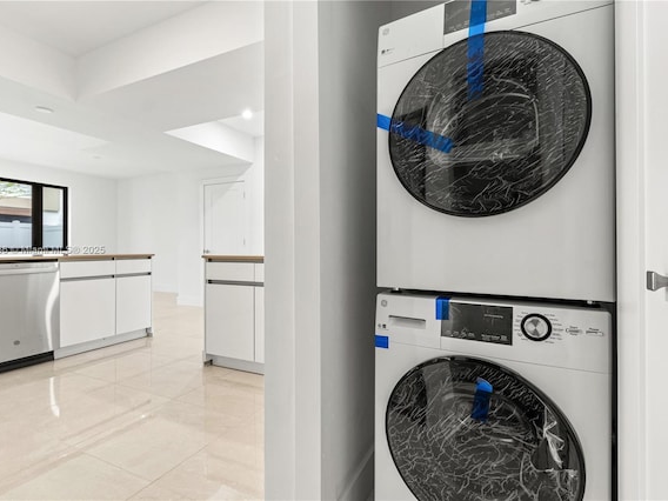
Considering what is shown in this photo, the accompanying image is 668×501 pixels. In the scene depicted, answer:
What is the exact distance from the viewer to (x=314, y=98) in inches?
41.1

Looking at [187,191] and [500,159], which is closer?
[500,159]

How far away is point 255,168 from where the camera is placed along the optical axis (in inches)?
239

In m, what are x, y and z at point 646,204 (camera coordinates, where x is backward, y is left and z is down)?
(-0.64, -0.54, -0.08)

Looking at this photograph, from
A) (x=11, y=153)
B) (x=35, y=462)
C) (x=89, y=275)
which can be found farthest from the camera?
(x=11, y=153)

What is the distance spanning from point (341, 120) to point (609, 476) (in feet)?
3.85

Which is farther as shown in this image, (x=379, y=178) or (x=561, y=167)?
(x=379, y=178)

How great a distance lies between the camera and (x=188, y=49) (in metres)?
2.66

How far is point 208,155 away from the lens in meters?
5.60

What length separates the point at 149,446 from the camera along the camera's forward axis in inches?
70.8

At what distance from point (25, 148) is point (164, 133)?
10.2ft

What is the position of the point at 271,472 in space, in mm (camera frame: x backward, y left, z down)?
(-1108, 189, 664)

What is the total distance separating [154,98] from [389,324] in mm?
3188

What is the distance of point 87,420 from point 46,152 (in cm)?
575

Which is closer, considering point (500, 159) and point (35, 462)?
point (500, 159)

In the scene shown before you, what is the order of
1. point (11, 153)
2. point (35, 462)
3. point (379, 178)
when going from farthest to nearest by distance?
point (11, 153) → point (35, 462) → point (379, 178)

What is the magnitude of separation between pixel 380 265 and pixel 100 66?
3282mm

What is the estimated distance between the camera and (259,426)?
6.63ft

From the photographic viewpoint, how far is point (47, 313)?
3.14 meters

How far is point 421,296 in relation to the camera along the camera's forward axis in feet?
3.54

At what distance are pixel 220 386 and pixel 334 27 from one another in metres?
2.34

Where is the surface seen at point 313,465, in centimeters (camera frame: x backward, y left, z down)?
(-106, 6, 61)

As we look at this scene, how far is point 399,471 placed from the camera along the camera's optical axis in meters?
1.08
